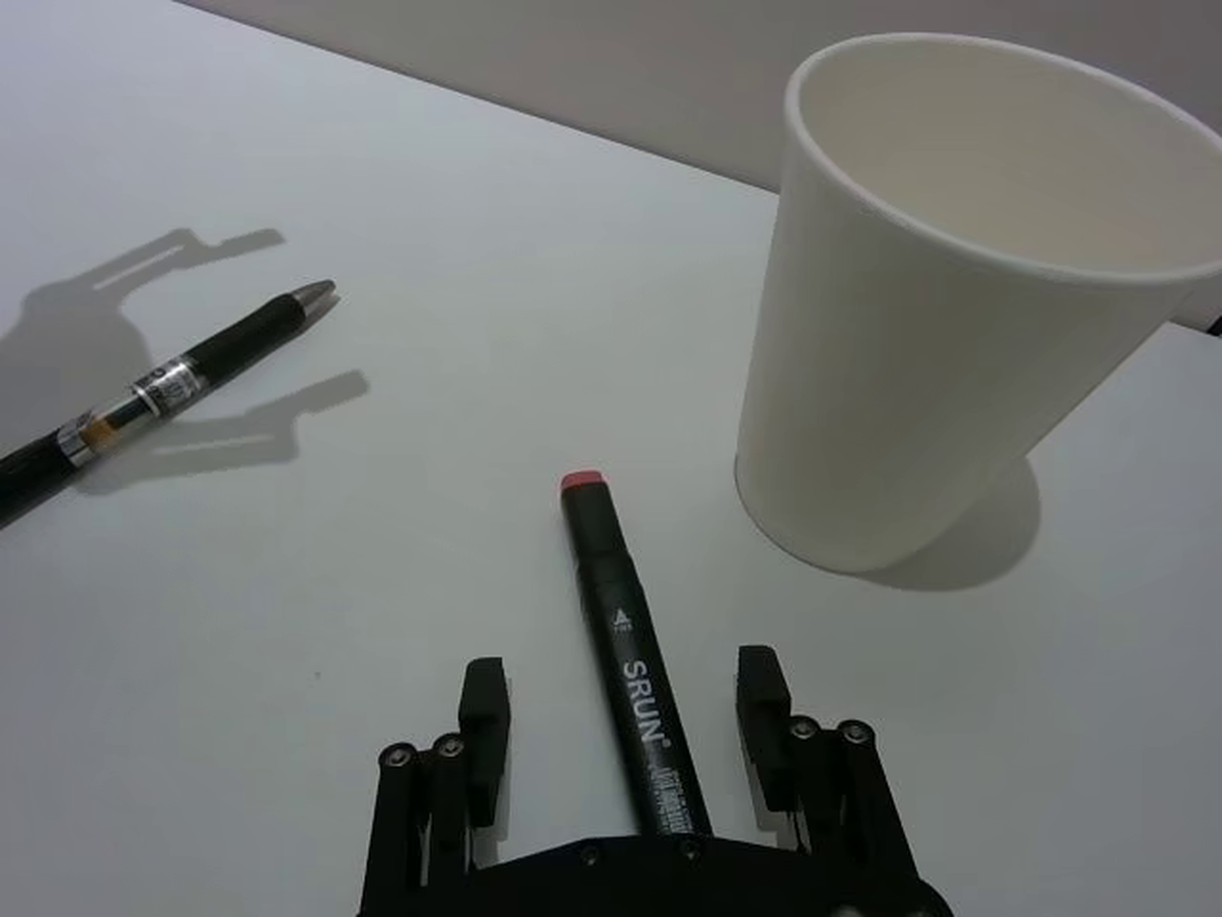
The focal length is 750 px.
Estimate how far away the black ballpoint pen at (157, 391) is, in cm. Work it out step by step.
Physical size ~ 1.4 cm
Opposite edges: (147, 374), (174, 416)
Size in the image = sqrt((174 - 147)**2 + (416 - 374)**2) = 50 px
Distance from the camera = focal length * physical size / size in the image = 750 * 1.4 / 50 = 21.0 cm
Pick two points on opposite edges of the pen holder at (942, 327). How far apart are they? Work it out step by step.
Physical size ~ 11.0 cm
Opposite edges: (957, 519), (1023, 47)
Size in the image = sqrt((1023 - 957)**2 + (519 - 47)**2) = 477 px
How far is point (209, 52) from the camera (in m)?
0.366
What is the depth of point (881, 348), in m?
0.139
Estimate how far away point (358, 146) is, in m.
0.330
